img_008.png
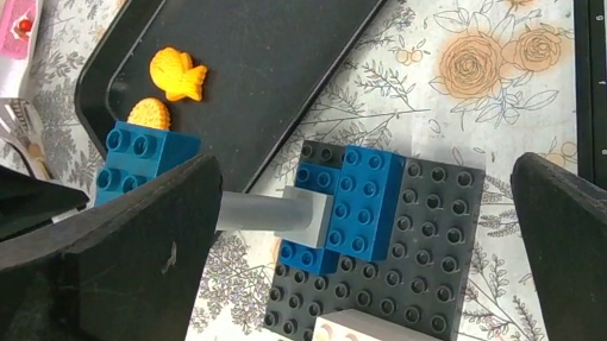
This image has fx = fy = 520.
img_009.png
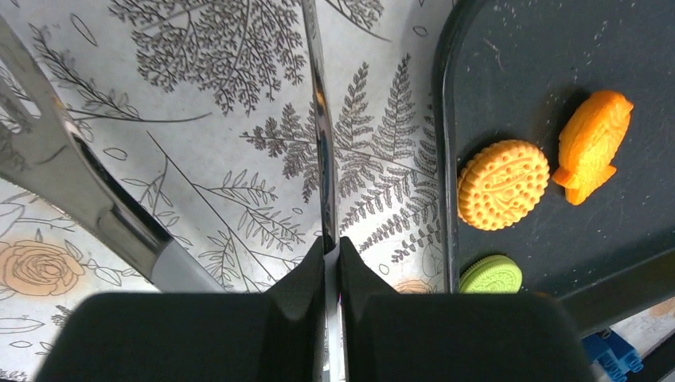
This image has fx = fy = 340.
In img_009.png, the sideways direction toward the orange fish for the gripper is right.
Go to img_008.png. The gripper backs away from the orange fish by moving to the right.
